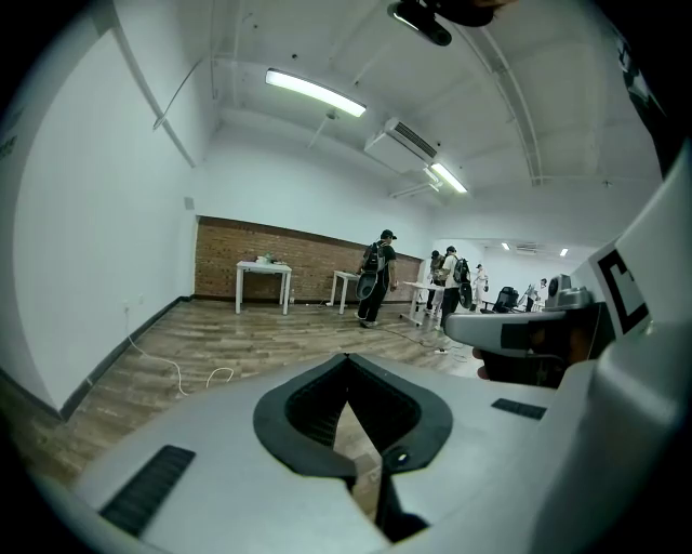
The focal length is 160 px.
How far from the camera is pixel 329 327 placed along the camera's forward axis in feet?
7.433

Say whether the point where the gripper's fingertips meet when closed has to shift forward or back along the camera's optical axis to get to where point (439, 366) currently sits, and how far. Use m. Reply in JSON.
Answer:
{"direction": "forward", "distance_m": 1.420}

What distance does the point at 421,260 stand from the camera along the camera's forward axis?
4.453 metres

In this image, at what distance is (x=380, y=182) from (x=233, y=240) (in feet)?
10.657

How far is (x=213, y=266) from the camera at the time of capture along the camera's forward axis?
7.571 ft

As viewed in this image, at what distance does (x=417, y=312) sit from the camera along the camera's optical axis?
369.1 centimetres

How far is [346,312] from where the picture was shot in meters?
3.013

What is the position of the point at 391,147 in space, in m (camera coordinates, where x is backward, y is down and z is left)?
(-1.924, -1.823, -0.714)

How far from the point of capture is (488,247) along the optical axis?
387.9 cm

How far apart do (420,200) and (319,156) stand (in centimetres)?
294.0

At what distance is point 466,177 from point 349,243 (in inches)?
120.57

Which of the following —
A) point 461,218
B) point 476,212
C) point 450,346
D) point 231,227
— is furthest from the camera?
point 461,218

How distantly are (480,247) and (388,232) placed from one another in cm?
387.5

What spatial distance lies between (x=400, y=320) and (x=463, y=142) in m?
3.400

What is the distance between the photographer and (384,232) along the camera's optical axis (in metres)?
2.488

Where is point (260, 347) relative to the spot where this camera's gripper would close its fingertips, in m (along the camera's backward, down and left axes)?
(-1.369, 0.685, 0.839)

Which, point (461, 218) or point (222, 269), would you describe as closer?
point (222, 269)

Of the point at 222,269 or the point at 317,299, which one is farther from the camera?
the point at 317,299

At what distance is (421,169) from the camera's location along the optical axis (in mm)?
2246

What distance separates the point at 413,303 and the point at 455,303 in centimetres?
78.8

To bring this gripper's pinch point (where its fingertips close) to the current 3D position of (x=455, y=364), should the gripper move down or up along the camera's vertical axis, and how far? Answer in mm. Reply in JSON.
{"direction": "down", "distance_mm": 1000}

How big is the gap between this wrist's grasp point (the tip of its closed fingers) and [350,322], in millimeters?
2537

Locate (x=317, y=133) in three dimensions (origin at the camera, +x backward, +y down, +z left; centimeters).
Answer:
(-213.0, -229.1, 39.5)

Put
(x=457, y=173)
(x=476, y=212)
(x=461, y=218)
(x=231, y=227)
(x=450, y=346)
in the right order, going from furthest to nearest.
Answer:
1. (x=461, y=218)
2. (x=476, y=212)
3. (x=457, y=173)
4. (x=231, y=227)
5. (x=450, y=346)

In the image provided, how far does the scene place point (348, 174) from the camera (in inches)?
118.27

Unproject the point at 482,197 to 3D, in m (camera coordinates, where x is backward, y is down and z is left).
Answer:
(-2.995, -1.886, -3.404)

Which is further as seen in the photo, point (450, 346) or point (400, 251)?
point (400, 251)
